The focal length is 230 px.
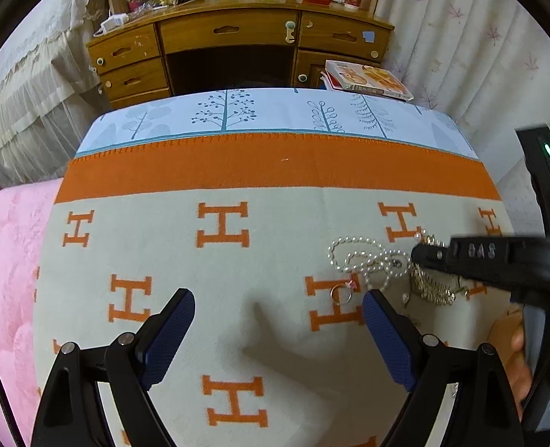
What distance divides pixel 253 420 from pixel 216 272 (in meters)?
0.123

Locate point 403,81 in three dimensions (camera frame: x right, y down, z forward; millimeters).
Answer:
(456, -512, 615)

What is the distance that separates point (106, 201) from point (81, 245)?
0.186 ft

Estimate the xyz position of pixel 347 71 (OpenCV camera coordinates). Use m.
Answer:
(0.213, -0.449, 0.549)

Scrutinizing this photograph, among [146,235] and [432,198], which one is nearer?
[146,235]

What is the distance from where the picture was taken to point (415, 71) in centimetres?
54.3

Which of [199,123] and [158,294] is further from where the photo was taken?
[199,123]

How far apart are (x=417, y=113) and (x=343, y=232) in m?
0.297

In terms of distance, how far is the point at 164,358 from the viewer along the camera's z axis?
75 mm

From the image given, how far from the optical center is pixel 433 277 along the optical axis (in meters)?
0.181

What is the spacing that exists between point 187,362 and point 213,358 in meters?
0.022

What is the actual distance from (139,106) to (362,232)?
1.196 ft

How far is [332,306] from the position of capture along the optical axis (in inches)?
6.65

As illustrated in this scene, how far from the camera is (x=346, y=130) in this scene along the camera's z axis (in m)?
0.266

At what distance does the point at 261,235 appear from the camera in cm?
19.4

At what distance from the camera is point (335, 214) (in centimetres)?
20.7

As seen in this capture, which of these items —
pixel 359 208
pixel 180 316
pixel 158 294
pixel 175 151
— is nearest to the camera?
pixel 180 316

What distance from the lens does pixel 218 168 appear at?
0.225 m

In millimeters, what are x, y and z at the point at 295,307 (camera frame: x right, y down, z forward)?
(16, 64, 168)

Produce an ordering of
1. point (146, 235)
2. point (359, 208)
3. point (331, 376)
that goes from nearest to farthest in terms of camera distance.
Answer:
point (331, 376)
point (146, 235)
point (359, 208)

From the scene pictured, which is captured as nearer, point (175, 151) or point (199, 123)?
point (175, 151)

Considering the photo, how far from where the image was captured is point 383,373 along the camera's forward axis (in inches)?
5.60

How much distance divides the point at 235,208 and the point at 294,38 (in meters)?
0.762
